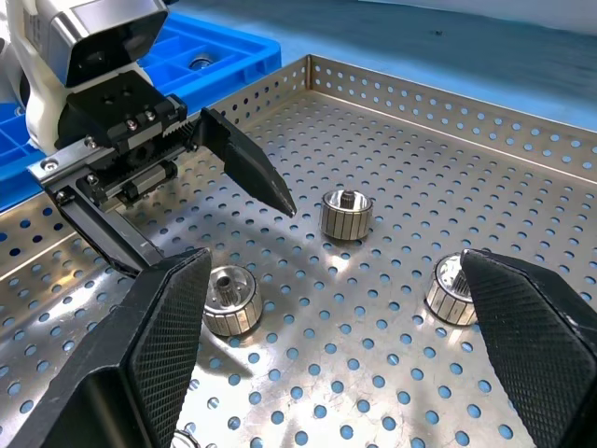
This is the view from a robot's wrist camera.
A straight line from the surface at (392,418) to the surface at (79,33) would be 8.0 in long.
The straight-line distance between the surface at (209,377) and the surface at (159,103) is 5.5 in.
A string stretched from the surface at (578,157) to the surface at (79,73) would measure 13.5 in.
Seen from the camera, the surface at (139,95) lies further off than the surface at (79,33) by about 2.1 in.
